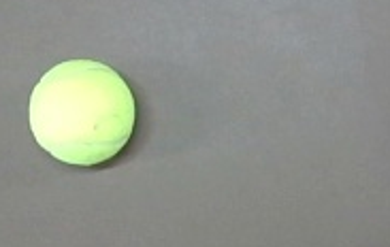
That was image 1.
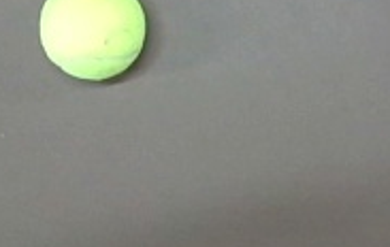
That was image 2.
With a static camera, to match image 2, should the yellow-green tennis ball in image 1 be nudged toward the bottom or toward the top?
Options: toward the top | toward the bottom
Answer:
toward the top
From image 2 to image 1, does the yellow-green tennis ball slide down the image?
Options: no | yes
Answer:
yes
